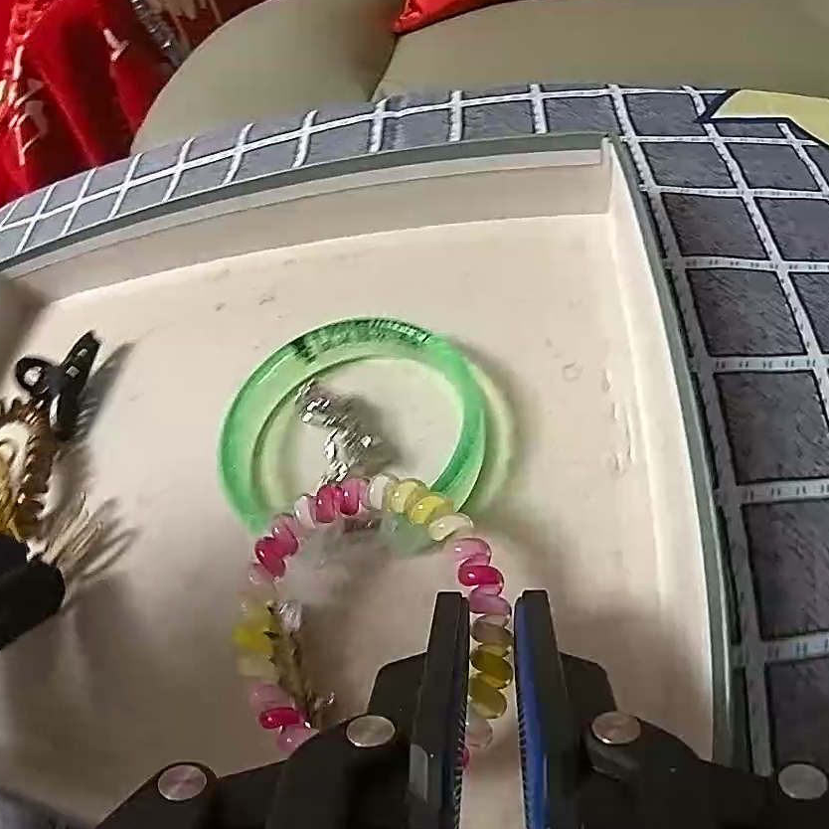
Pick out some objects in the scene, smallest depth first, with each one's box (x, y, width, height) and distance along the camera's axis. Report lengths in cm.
1. colorful beaded bracelet: [233, 473, 280, 281], 12.4 cm
2. green bangle: [218, 317, 268, 215], 17.1 cm
3. black hair claw clip: [15, 331, 85, 112], 18.2 cm

